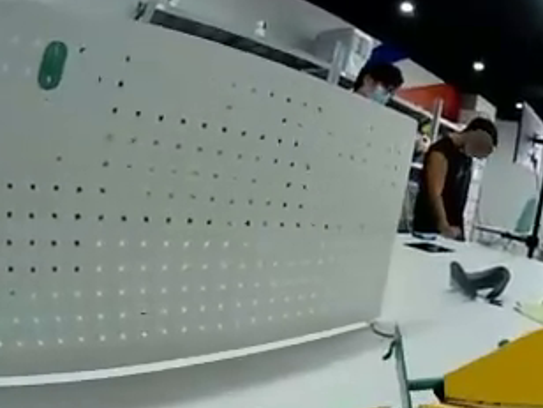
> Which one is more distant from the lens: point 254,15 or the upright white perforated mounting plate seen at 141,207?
Point 254,15.
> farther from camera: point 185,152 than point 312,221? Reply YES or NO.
NO.
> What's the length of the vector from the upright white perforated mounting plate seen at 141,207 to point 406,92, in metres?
4.342 m.
